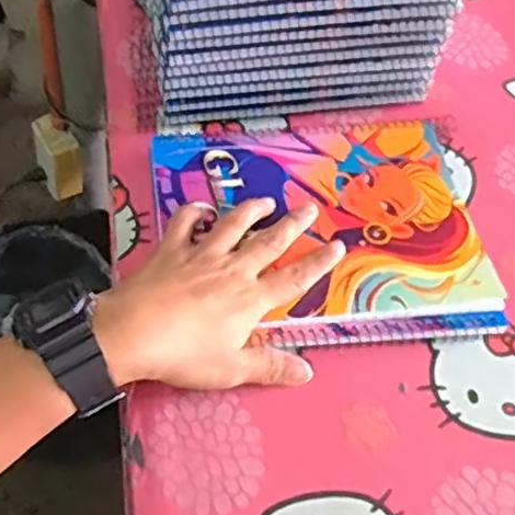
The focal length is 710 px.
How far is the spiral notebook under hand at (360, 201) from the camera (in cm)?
45.5
